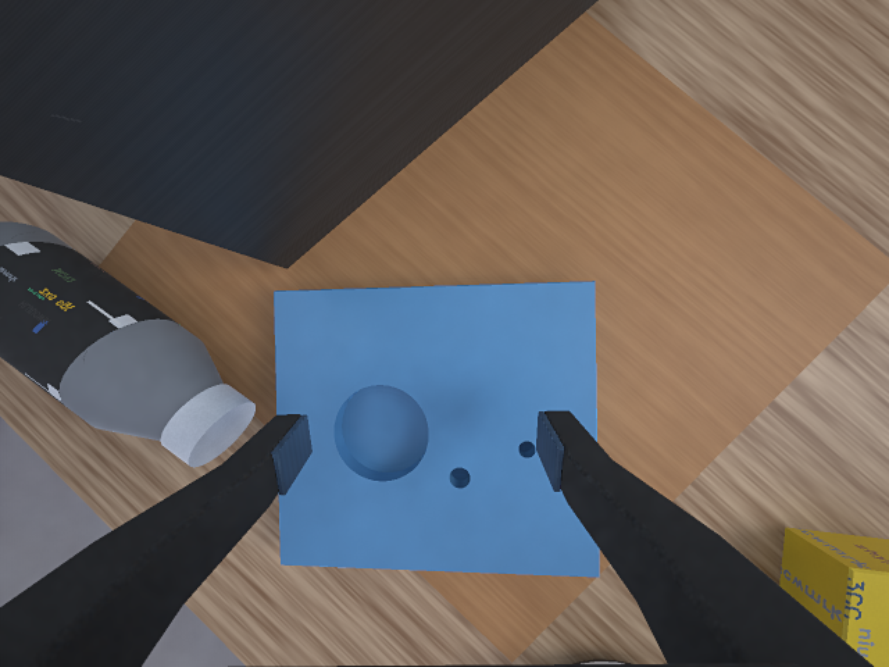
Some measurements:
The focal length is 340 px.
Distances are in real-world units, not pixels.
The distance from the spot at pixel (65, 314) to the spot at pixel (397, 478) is 13.5 centimetres.
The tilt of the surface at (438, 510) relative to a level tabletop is 0 degrees.
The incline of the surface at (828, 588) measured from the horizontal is 90 degrees.
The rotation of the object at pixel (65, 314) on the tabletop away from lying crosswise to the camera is 34 degrees.
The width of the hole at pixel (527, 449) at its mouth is 0.7 centimetres.
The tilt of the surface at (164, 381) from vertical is 44 degrees.
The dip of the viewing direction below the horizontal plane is 85 degrees.
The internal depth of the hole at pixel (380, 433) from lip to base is 0.9 centimetres.
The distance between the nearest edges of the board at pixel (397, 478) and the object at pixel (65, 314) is 0.9 centimetres.
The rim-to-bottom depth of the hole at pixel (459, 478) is 0.8 centimetres.
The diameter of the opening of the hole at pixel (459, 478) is 0.9 centimetres.
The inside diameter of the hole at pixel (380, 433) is 4.0 centimetres.
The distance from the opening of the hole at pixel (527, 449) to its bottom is 0.7 centimetres.
